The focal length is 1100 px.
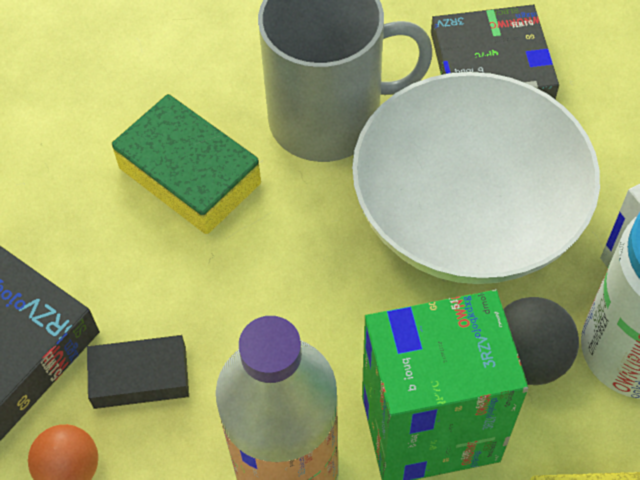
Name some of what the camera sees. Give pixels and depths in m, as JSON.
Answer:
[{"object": "sponge", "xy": [187, 163], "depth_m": 0.777}, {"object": "ball", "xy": [63, 454], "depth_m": 0.661}]

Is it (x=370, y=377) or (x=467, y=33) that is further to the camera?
(x=467, y=33)

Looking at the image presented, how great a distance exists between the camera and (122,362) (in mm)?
716

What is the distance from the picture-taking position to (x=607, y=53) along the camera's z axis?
0.861m

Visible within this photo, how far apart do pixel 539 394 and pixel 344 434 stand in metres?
0.131

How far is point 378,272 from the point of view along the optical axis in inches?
30.20

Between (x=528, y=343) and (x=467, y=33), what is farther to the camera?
(x=467, y=33)

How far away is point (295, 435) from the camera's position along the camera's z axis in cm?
55.8

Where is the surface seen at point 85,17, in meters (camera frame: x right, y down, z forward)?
(-0.190, -0.180, 0.890)

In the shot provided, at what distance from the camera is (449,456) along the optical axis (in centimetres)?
66.4

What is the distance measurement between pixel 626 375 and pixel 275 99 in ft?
0.991

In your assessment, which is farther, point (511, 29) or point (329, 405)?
point (511, 29)

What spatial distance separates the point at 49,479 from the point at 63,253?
180 mm

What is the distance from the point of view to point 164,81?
2.806ft

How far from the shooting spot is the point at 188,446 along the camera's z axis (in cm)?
70.6

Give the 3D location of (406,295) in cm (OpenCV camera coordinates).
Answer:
(6.0, 3.8, 75.8)

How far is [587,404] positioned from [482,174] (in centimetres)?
18.6

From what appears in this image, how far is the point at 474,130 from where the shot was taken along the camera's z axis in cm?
80.5
